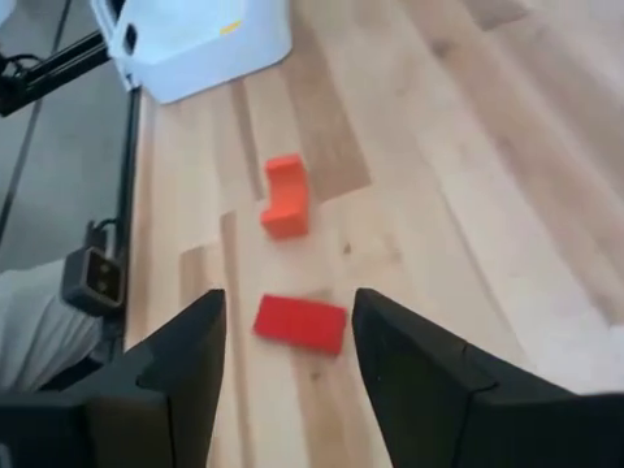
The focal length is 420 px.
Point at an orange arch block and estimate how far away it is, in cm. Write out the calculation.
Pixel: (284, 195)
Edges: (283, 240), (287, 155)
Span in the image = √((287 − 283)² + (240 − 155)²) = 85 px
Actual span ≈ 6.9 cm
Distance = focal length × actual span ÷ span in the image = 420 × 6.9 ÷ 85 = 34.1 cm
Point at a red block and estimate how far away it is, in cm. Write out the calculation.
Pixel: (300, 323)
Edges: (258, 312), (344, 333)
Span in the image = √((344 − 258)² + (333 − 312)²) = 89 px
Actual span ≈ 6.2 cm
Distance = focal length × actual span ÷ span in the image = 420 × 6.2 ÷ 89 = 29.3 cm
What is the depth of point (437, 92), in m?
0.349
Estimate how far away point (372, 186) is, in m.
0.330
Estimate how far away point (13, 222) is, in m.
2.178
